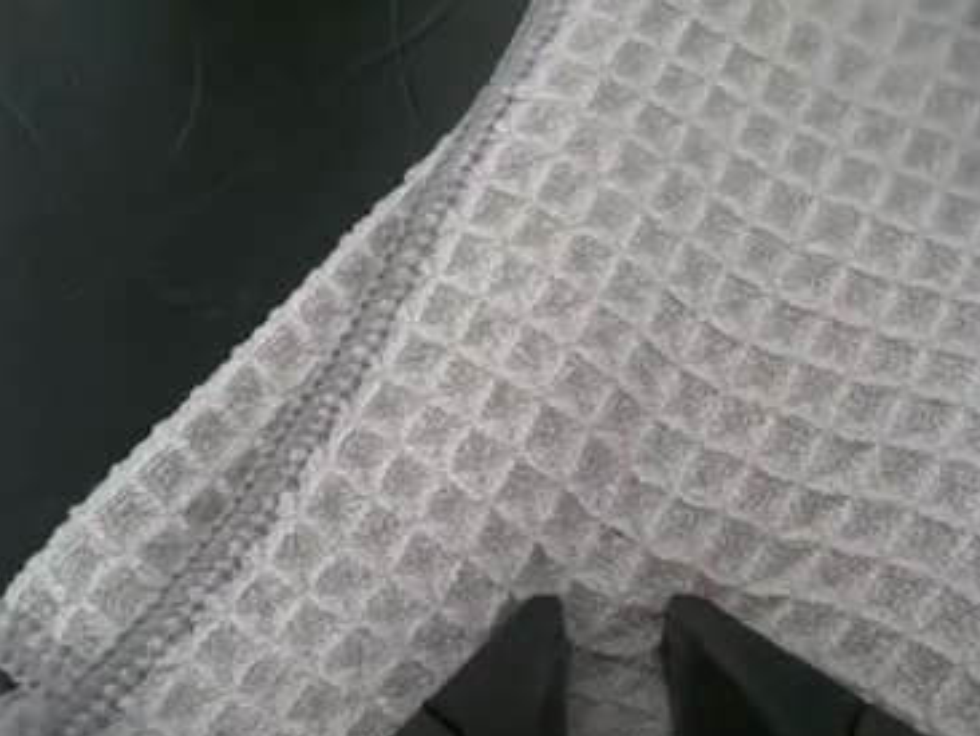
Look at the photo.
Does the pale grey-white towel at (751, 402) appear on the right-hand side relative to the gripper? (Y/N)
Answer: Y
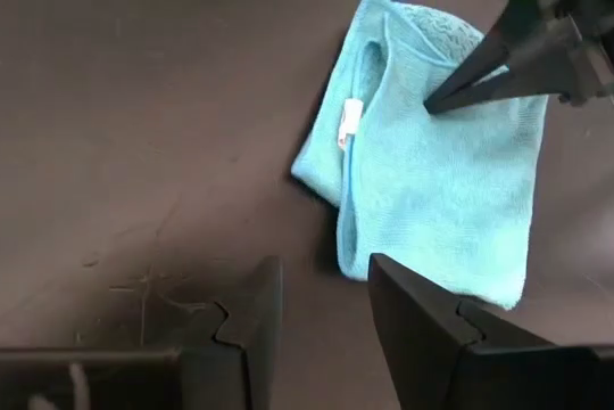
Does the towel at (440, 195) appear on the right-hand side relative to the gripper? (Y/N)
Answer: Y
